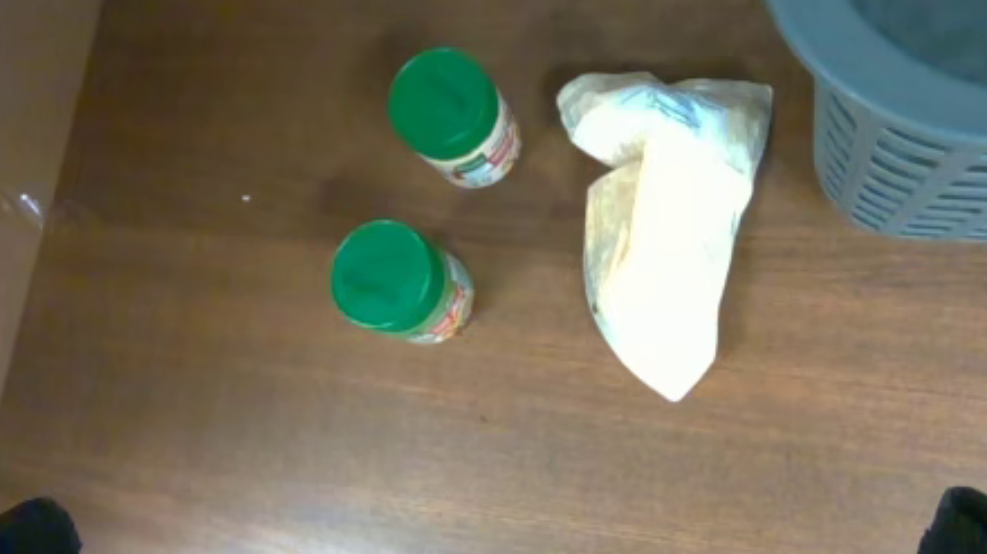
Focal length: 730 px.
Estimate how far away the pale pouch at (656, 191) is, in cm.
44.5
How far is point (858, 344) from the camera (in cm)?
44.0
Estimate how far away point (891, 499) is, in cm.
41.9
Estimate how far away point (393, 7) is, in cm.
57.1
